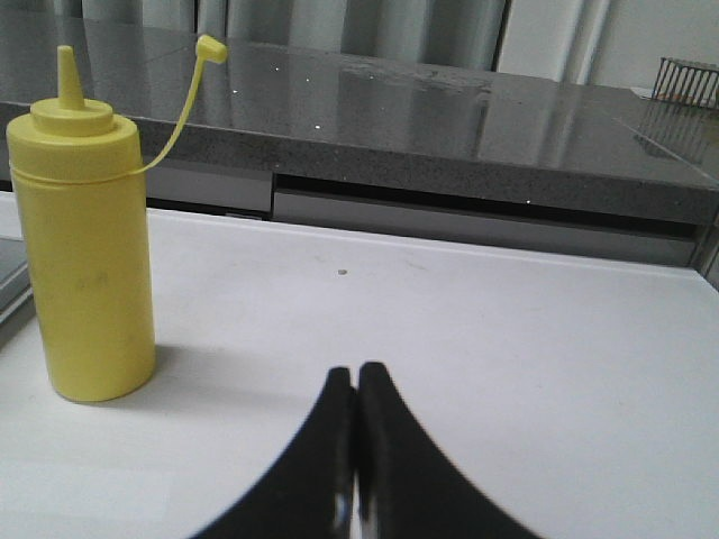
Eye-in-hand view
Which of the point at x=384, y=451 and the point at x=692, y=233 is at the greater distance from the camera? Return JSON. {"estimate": "point at x=692, y=233"}
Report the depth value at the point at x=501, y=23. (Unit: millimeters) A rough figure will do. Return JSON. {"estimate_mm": 1071}
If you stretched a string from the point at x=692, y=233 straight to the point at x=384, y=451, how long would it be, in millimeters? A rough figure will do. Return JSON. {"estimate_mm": 627}
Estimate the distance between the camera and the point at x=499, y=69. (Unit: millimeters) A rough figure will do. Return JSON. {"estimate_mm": 1096}
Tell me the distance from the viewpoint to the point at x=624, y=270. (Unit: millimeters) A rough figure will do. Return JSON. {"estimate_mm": 586}
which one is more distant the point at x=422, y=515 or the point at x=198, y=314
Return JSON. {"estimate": "point at x=198, y=314"}
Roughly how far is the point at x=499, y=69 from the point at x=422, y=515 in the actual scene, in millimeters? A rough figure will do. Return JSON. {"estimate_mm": 1140}
